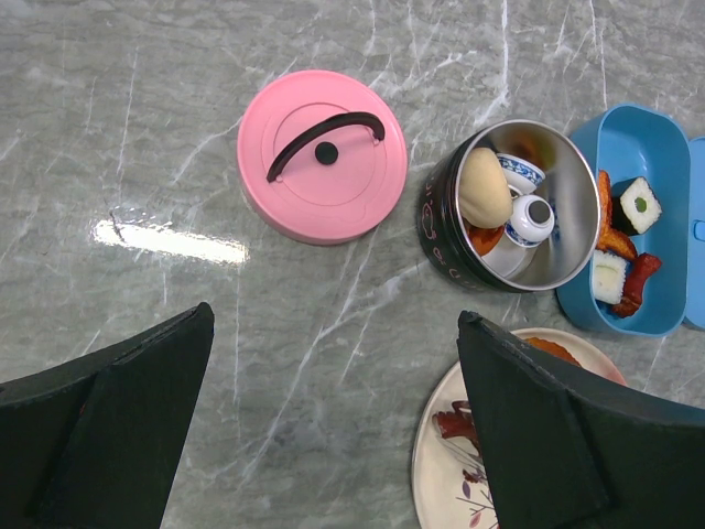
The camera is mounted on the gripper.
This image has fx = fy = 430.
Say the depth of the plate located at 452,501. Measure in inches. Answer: 12 in from the camera.
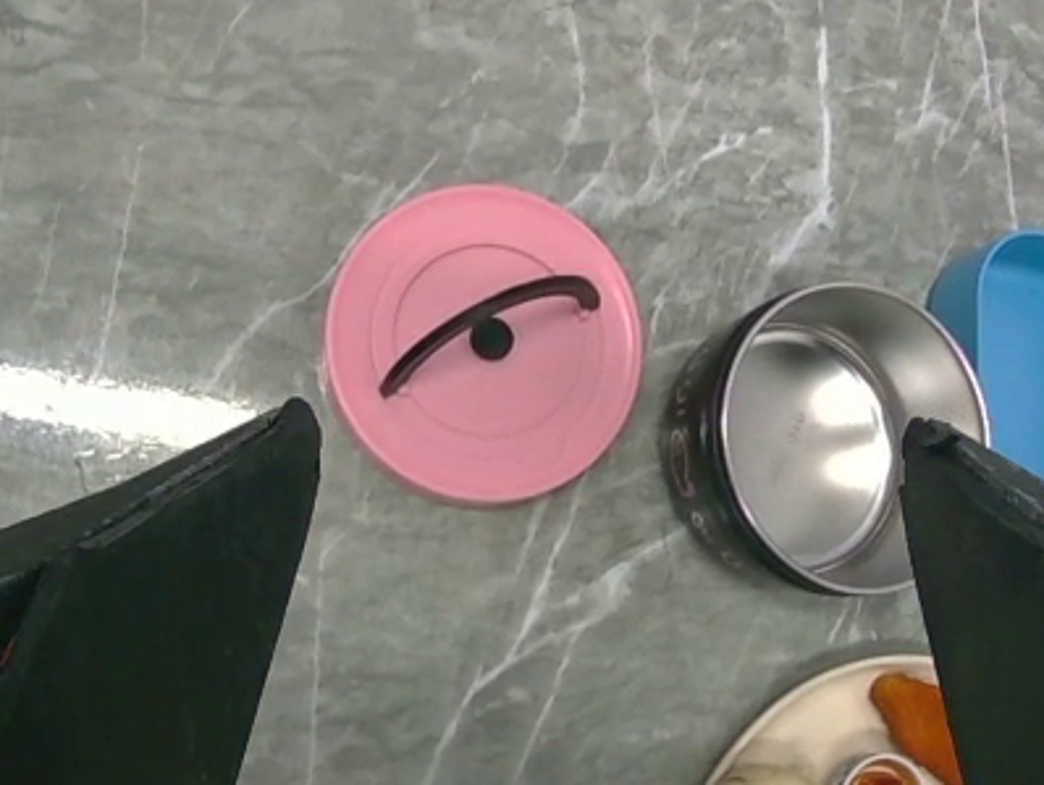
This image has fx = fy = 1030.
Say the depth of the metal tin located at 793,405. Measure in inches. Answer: 17 in from the camera.
